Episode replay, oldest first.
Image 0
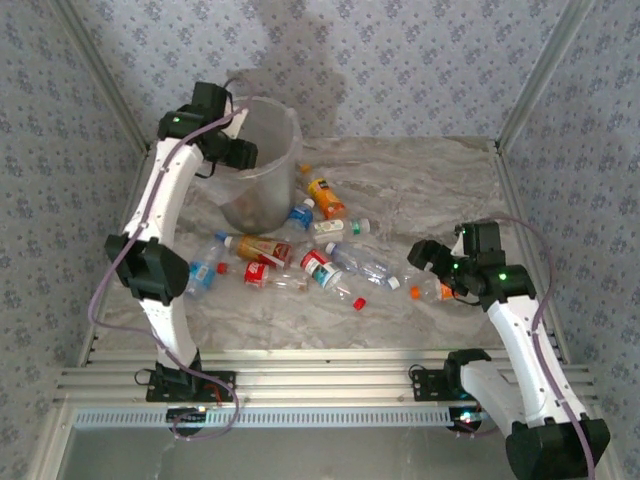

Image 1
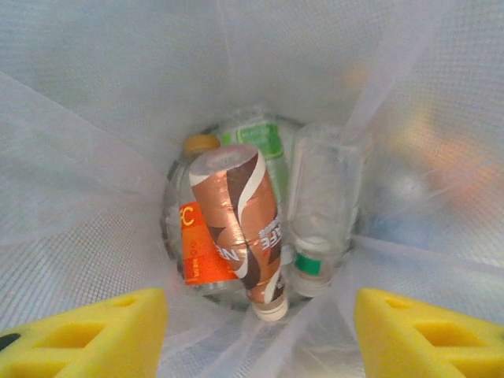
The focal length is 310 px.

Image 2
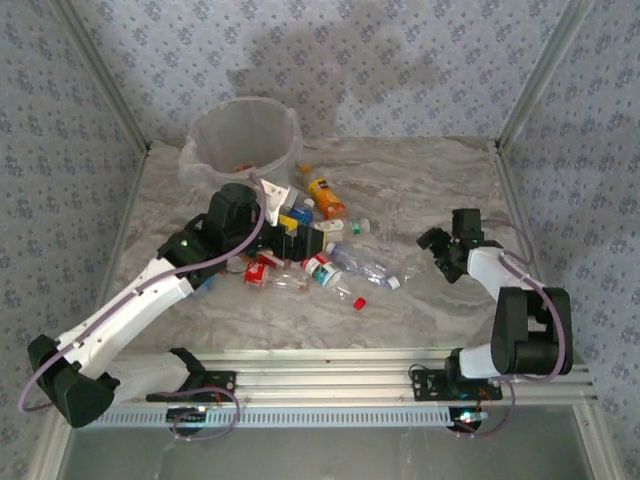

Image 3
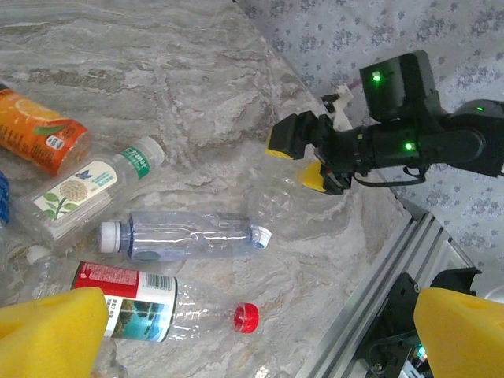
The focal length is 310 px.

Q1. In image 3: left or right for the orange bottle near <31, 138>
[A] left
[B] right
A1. A

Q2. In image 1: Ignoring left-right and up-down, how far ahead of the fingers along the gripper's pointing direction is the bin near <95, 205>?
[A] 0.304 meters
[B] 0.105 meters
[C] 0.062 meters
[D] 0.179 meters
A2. B

